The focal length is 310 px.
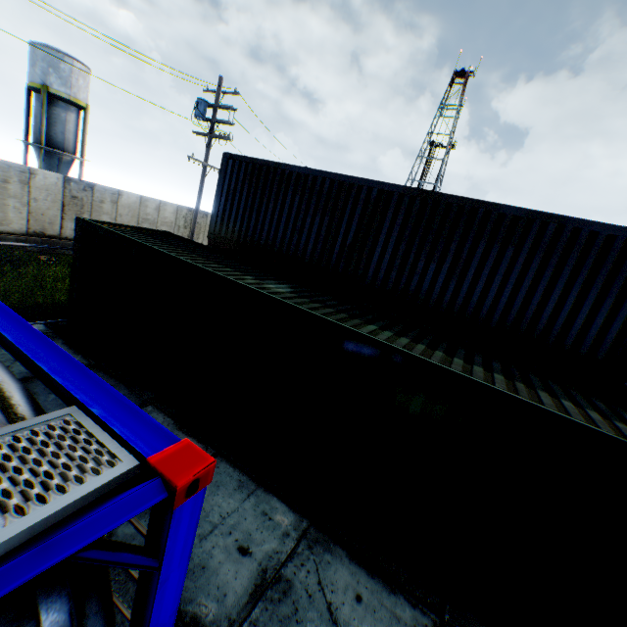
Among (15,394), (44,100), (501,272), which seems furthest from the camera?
(44,100)

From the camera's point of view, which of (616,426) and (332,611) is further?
(616,426)

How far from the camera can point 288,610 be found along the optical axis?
3660 millimetres

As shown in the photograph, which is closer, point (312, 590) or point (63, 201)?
point (312, 590)

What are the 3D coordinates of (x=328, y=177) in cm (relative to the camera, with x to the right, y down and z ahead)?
(44, -395, 912)

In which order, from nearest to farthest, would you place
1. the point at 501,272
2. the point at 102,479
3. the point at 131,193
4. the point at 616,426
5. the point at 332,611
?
the point at 102,479, the point at 332,611, the point at 616,426, the point at 501,272, the point at 131,193

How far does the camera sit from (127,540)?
3.91 metres

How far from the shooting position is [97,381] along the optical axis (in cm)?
188

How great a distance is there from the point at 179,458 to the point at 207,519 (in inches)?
150

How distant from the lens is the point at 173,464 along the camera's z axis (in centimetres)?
144

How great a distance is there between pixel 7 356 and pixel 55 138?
30.9 metres

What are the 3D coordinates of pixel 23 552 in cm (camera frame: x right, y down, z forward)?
(-101, 83, 109)

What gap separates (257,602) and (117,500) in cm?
354

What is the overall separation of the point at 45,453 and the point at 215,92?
17.8 meters

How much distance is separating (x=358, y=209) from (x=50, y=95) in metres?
33.0

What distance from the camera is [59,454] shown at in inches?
54.6

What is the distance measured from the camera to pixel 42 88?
25.9 meters

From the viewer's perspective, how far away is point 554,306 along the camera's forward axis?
273 inches

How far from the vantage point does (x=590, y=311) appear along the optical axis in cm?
665

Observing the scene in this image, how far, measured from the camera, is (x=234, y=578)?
12.6 ft

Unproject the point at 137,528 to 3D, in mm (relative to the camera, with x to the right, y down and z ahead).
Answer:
(-1044, 1277, 1861)

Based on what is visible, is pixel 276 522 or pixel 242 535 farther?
pixel 276 522

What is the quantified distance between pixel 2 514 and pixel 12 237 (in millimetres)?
17629
